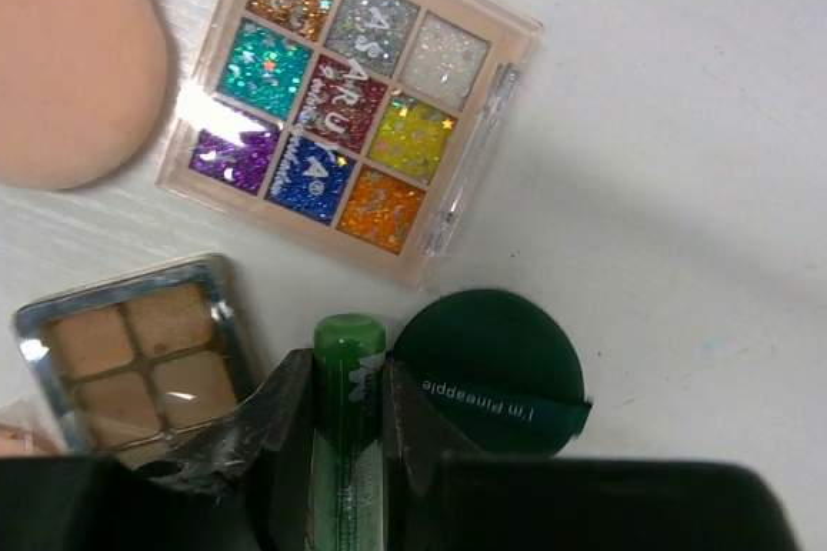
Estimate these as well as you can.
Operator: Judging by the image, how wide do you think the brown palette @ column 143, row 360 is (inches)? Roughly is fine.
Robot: 2in.
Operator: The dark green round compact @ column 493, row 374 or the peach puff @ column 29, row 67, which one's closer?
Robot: The peach puff.
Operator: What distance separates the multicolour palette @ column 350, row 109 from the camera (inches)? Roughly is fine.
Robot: 5in.
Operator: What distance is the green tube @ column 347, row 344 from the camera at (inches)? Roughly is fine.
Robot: 5in.
